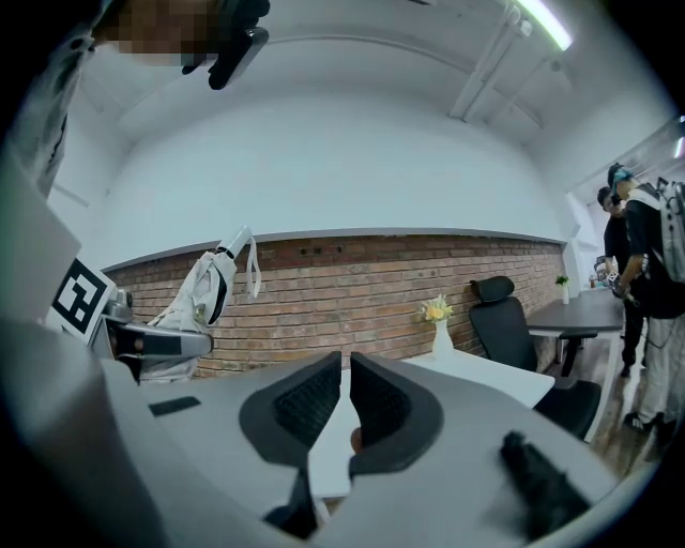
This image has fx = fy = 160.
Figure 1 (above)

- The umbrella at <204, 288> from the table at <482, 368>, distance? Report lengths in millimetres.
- 893 millimeters
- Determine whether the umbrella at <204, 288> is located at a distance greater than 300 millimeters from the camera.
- no
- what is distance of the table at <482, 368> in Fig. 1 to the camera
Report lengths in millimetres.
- 487 millimeters
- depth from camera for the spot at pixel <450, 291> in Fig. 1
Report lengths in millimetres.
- 889 millimeters
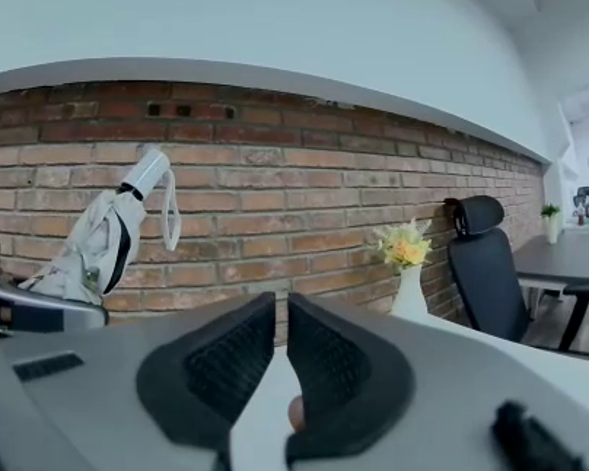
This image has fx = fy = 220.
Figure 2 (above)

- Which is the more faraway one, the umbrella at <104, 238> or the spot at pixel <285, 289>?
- the spot at pixel <285, 289>
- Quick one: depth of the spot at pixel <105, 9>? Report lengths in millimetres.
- 228 millimeters
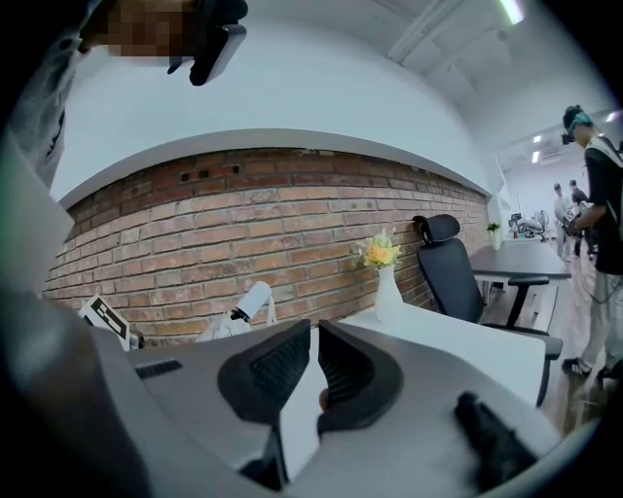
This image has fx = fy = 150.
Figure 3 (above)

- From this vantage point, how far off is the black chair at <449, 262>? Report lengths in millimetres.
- 583 millimeters
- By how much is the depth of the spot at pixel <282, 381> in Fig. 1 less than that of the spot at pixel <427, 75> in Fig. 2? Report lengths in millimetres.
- 524 millimeters
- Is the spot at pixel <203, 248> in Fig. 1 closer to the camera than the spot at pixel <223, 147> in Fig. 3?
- no
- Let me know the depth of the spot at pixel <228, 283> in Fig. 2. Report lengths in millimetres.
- 537 millimeters
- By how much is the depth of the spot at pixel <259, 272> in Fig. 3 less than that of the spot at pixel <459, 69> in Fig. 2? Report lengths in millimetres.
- 209 millimeters
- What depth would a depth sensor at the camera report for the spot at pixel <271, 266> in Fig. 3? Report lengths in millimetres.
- 490 millimeters
